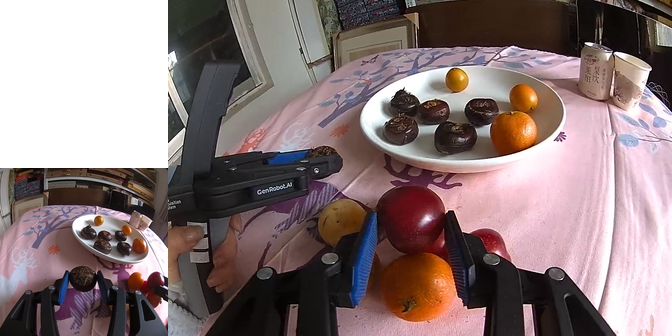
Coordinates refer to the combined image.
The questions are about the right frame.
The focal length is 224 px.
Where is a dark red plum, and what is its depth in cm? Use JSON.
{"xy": [412, 217], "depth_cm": 11.1}
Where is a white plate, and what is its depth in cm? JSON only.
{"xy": [547, 117], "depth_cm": 22.6}
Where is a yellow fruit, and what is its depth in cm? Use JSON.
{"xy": [340, 215], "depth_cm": 16.3}
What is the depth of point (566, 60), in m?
0.404
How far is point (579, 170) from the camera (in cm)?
17.9
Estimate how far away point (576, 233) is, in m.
0.134
